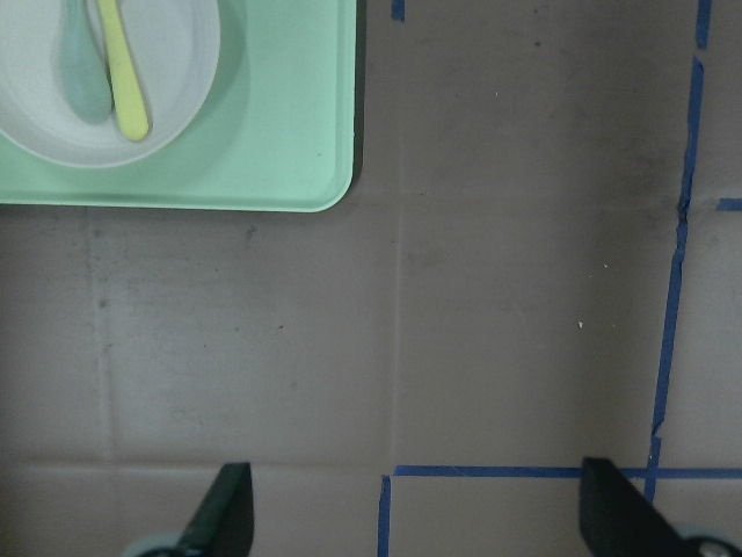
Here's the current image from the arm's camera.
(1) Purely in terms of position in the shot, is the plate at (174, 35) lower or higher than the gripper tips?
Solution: higher
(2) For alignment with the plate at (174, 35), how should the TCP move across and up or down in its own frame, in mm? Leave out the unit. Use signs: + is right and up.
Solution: [-165, 217]
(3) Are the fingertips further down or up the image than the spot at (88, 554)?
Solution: up
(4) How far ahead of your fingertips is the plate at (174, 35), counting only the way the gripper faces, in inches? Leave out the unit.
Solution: 10.6
